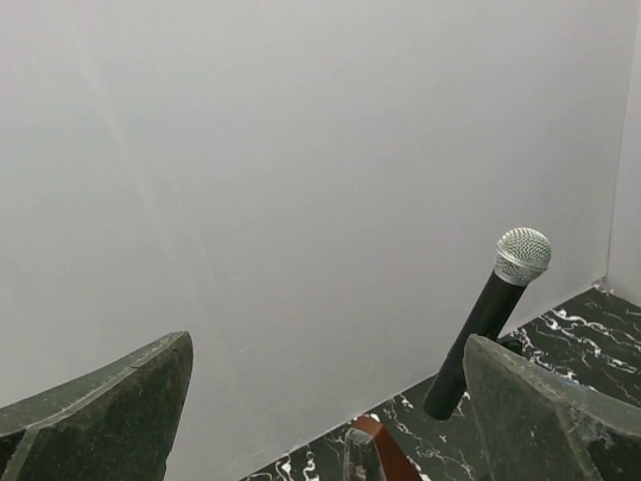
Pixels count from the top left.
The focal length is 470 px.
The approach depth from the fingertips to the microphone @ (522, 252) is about 9 in.
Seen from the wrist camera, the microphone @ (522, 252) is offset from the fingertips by 7 in right.
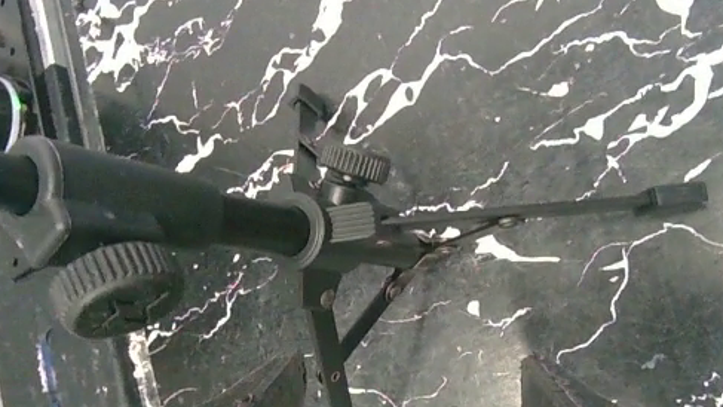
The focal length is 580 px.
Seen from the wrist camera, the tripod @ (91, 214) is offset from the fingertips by 2 in left.
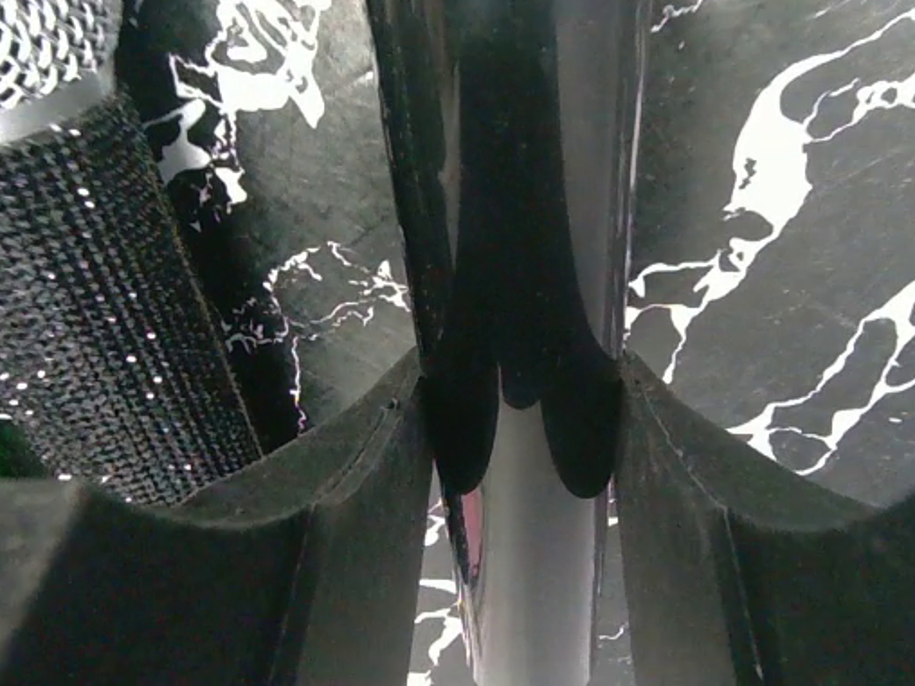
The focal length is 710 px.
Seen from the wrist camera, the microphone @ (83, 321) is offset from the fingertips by 3 in left.
